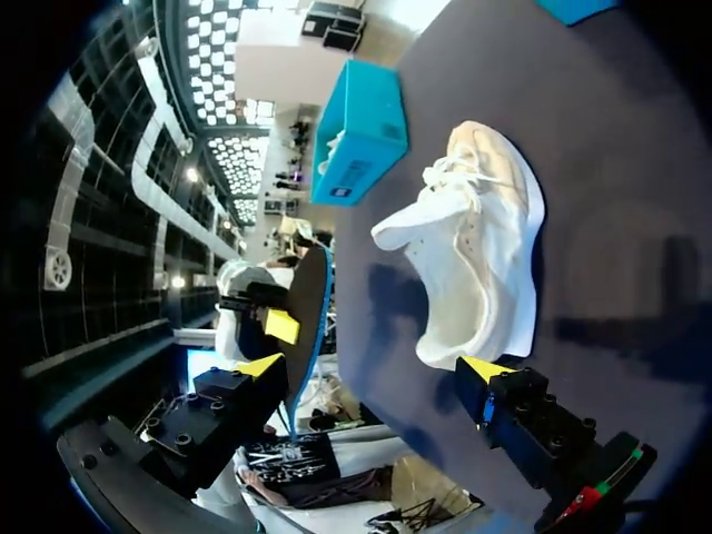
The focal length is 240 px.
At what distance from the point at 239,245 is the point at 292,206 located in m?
2.273

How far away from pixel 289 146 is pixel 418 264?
7.901 metres

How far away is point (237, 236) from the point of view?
6.956 m

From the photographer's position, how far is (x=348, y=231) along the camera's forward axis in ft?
2.611

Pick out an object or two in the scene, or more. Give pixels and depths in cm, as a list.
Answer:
- insole (306,324): 19.6 cm

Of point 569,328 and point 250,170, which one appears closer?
point 569,328

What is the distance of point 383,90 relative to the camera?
0.433 meters

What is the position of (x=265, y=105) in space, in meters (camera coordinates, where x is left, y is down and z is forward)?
(3.081, -4.875, 4.962)

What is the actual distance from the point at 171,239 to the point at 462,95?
7602 millimetres

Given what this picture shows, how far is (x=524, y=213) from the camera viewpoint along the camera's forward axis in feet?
0.618

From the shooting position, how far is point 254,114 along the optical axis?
17.003 feet

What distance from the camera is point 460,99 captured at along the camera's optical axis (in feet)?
0.940

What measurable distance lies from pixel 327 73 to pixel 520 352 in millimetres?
5899

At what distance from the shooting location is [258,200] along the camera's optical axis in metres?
6.621

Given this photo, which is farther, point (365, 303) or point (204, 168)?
point (204, 168)

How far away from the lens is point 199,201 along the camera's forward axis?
238.74 inches

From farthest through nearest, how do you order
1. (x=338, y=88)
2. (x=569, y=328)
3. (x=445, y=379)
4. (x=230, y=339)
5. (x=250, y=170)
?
(x=250, y=170)
(x=338, y=88)
(x=445, y=379)
(x=230, y=339)
(x=569, y=328)

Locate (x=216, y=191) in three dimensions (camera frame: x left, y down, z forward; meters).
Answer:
(5.448, -2.861, 6.536)
